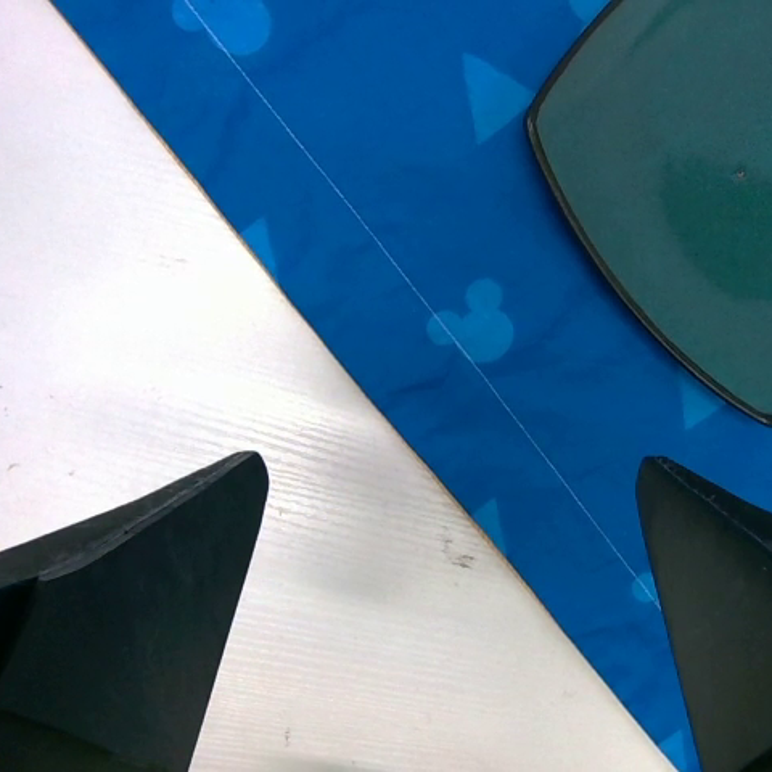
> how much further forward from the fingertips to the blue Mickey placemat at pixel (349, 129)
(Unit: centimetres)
16.1
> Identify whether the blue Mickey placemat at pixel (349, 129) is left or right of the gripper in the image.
left
